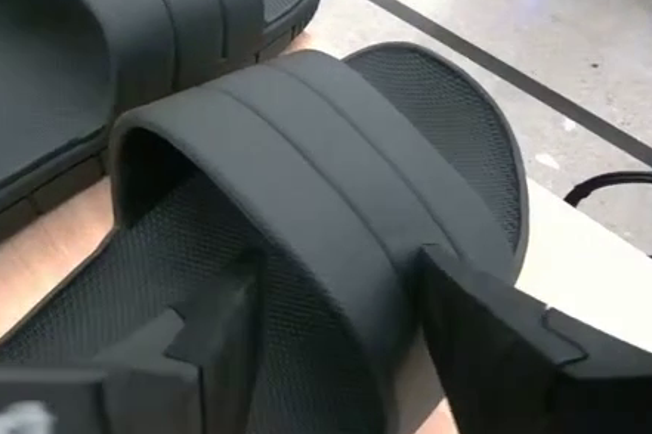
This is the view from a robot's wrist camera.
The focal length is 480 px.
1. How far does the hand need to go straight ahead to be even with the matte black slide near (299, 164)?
About 0.005 m
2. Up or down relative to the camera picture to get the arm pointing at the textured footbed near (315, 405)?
Down
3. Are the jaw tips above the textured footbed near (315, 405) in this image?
Yes
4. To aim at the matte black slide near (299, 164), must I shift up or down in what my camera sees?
Up
